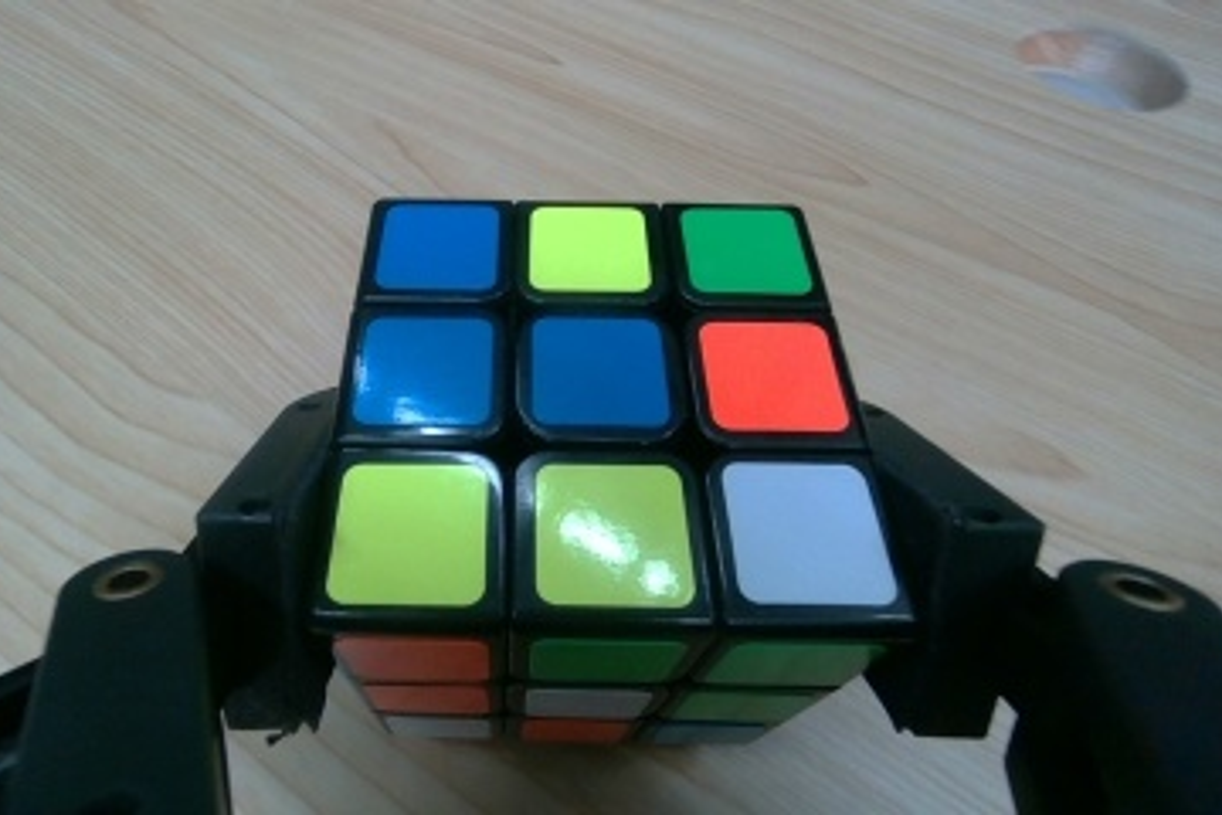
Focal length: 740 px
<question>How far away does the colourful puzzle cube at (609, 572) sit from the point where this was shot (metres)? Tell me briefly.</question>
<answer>The colourful puzzle cube at (609, 572) is at a depth of 0.068m.</answer>
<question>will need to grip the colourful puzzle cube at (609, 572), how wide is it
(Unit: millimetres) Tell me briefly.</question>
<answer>To fit around the colourful puzzle cube at (609, 572), the fingers should spread 54mm.</answer>
